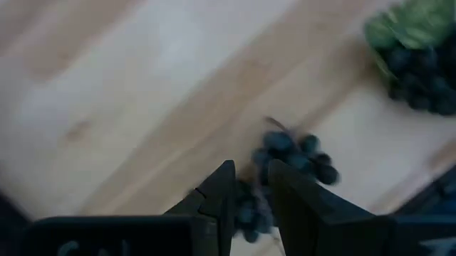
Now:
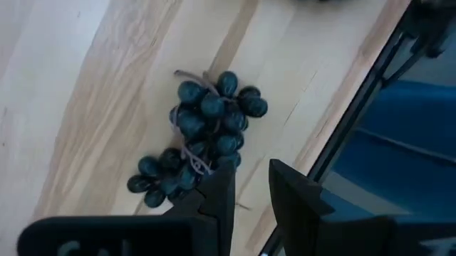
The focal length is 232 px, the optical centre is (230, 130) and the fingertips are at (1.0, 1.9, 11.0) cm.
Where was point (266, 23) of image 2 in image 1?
[358, 108]
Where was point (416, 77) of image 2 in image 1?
out of view
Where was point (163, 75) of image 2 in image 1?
[256, 116]
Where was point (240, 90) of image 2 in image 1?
[318, 155]
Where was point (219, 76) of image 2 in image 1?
[305, 137]
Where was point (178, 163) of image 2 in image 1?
[243, 196]
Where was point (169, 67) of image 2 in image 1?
[262, 113]
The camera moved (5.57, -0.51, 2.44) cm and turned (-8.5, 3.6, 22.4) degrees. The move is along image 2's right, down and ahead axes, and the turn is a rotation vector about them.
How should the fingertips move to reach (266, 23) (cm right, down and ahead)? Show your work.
In image 1: (358, 108)
Lens distortion: small
Without the rotation = (358, 108) rotated by (8.5, -3.6, -22.4) degrees = (320, 29)
Parallax in x = 320 − 266 = 54 px
Pixels from centre = 320 − 230 = 90 px
Depth = (focal length × move right − pixels from centre × move ahead) / parallax = (232 × 5.57 − 90 × 2.44) / 54 = (1292.24 − 219.6) / 54 = 1072.64 / 54 = 19.9 cm
Right of the camera = (x − centre x) × depth / focal length = (266 − 230) × 19.9 / 232 = 3.1 cm
Down from the camera = (y − centre y) × depth / focal length = (23 − 130) × 19.9 / 232 = -9.2 cm
From the fingertips = (right, down, depth) − fingertips = (3.1, -9.2, 19.9) − (1.0, 1.9, 11.0) = (2.1, -11.1, 8.9) cm
Between the fingers? no
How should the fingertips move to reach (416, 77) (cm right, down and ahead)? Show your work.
In image 1: out of view, so can't triangulate
Depth ≈ 23.0 cm
Right of the camera ≈ 18.8 cm
Down from the camera ≈ -5.3 cm
From the fingertips = (right, down, depth) − fingertips = (18.8, -5.3, 23.0) − (1.0, 1.9, 11.0) = (17.8, -7.2, 12.0) cm
Between the fingers? no
